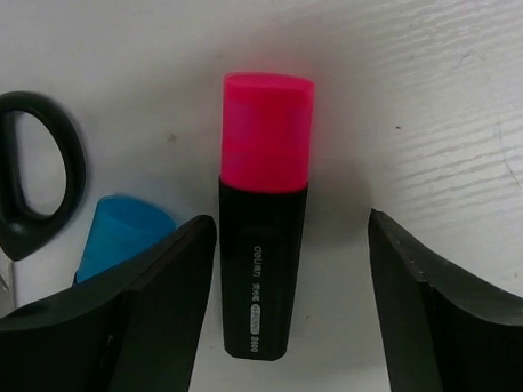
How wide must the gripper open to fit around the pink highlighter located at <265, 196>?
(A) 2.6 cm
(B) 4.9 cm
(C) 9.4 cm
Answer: (A) 2.6 cm
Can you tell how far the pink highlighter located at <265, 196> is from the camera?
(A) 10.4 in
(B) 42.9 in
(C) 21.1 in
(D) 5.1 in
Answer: (D) 5.1 in
